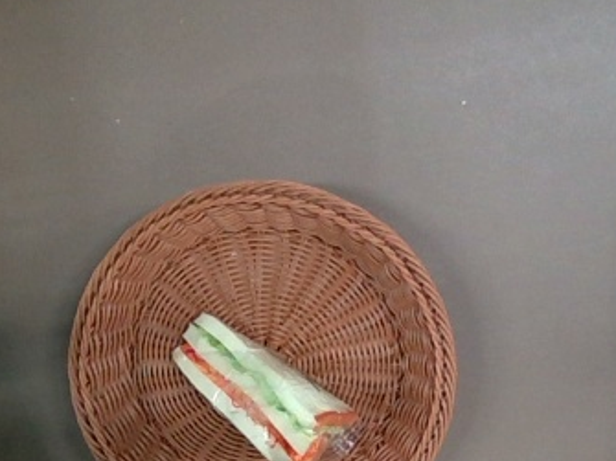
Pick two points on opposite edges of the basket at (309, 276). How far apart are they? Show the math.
Actual size ≈ 28.9 cm
Edge pixels: (70, 367), (455, 367)
Size in pixels = 455 - 70 = 385 px
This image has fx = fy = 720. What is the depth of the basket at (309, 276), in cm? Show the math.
Depth = focal length × actual size / size in pixels = 720 × 28.9 / 385 = 54.0 cm
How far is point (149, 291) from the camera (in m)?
0.56
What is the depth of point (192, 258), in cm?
56.1
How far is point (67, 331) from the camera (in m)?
0.59
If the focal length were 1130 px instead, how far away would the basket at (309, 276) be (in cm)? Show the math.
Depth = focal length × actual size / size in pixels = 1130 × 28.9 / 385 = 84.8 cm
